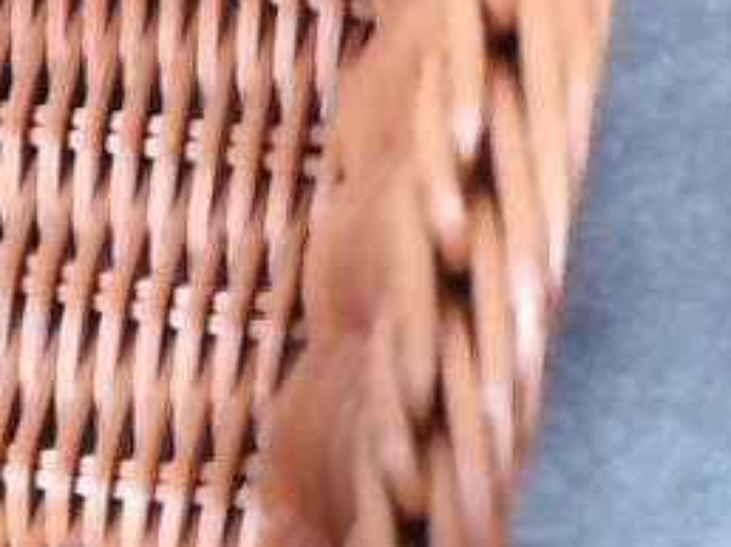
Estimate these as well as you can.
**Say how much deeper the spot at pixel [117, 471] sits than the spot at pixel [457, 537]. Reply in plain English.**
66 millimeters behind.

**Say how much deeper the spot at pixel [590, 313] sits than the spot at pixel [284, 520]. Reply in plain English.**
23 millimeters behind.

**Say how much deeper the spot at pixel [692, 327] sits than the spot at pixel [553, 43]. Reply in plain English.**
56 millimeters behind.

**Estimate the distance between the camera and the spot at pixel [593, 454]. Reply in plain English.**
Somewhere near 163 millimeters.

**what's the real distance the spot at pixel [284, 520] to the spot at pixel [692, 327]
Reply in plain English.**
Straight line: 58 millimeters.

